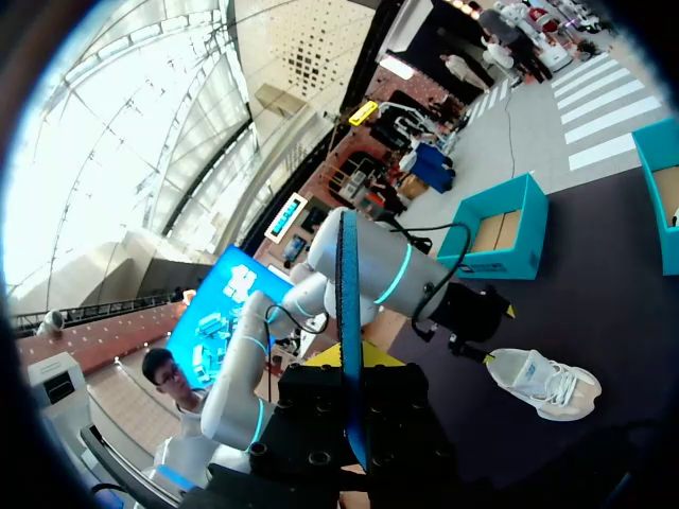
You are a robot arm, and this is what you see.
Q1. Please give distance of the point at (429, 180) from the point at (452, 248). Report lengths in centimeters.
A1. 305.9 centimeters

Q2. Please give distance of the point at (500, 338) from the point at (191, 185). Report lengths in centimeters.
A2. 650.7 centimeters

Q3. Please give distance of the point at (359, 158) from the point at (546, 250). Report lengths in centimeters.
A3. 691.5 centimeters

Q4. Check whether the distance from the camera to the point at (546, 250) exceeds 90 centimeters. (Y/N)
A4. N

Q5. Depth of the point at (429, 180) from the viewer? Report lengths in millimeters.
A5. 3434 millimeters

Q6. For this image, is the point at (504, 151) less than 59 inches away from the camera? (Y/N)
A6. N

